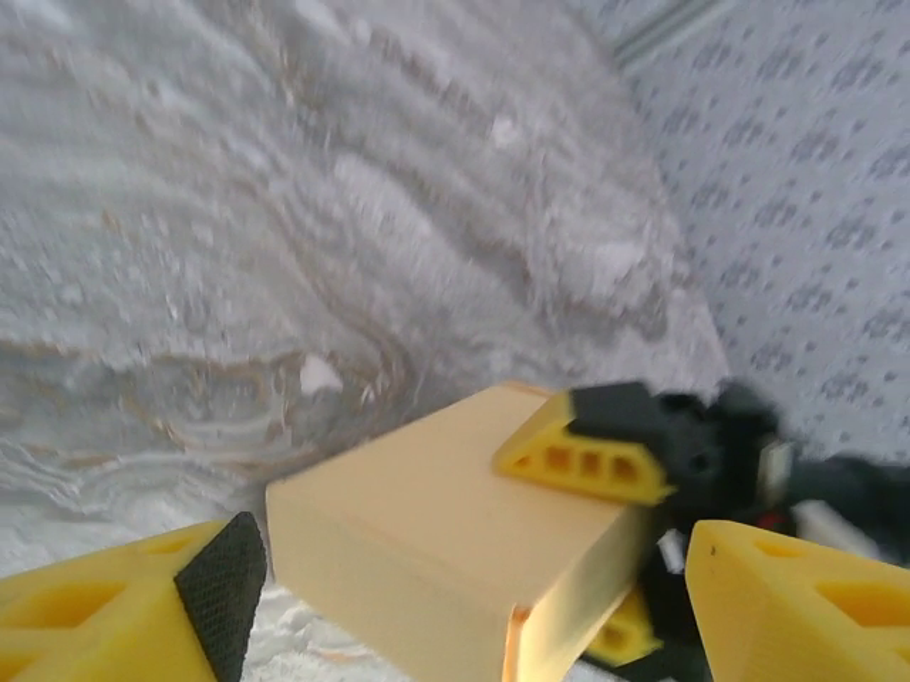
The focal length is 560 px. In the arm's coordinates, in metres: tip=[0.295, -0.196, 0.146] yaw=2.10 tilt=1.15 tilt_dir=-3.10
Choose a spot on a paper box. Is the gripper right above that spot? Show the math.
Paper box: at (427, 547)
Spot straight below the gripper: (165, 590)
Error right in the picture ≈ 0.043 m
Error up in the picture ≈ 0.011 m
Picture right, in the arm's axes = (cos(yaw), sin(yaw)) = (cos(2.10), sin(2.10)) = (-0.505, 0.863)
Picture up, in the arm's axes = (-sin(yaw), cos(yaw)) = (-0.863, -0.505)
Move = error right × picture right + error up × picture up = 0.043 × (-0.505, 0.863) + 0.011 × (-0.863, -0.505) = (-0.031, 0.032) m
New position = tip + move = (0.295, -0.196) + (-0.031, 0.032) = (0.264, -0.164) m
Length of the move = √((-0.031)² + 0.032²) = 0.045 m
Lined up (within 0.02 m)? 0.045 ≥ 0.02, so no
